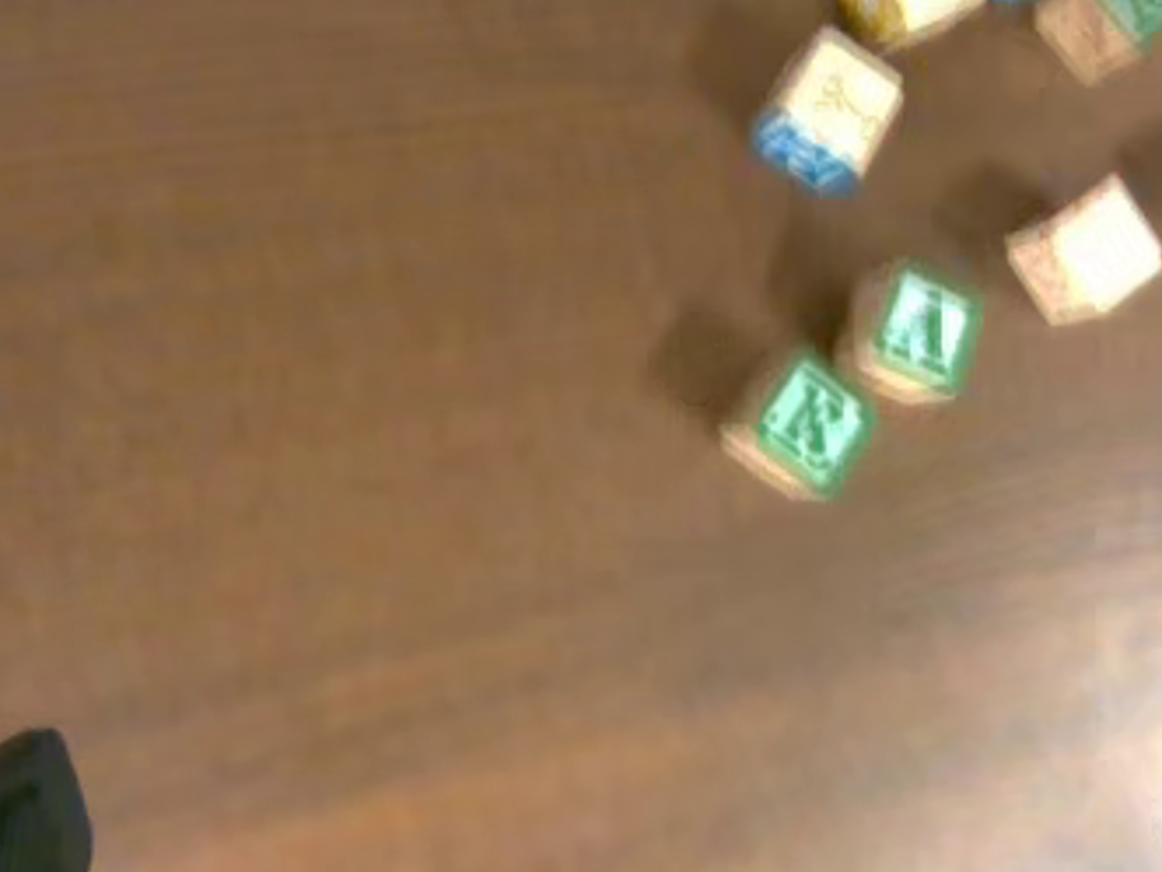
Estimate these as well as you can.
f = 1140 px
Would you mind estimating how wide the block @ (838, 96) is (mm)? Digits only. 36
what is distance of the block @ (838, 96) to the camera
[mm] Digits only. 339
